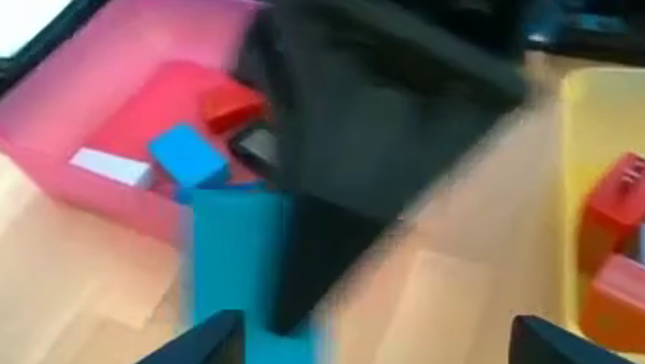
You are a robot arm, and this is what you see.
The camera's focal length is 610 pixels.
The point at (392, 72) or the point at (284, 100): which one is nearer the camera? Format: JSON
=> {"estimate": "point at (392, 72)"}
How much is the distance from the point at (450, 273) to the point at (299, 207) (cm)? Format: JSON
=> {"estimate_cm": 24.1}
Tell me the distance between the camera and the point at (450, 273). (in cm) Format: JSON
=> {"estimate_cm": 36.0}
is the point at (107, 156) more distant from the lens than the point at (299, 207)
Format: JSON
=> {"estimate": true}
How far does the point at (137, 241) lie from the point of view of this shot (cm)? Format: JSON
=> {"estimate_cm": 40.9}
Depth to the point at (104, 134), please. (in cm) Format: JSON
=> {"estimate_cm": 48.5}
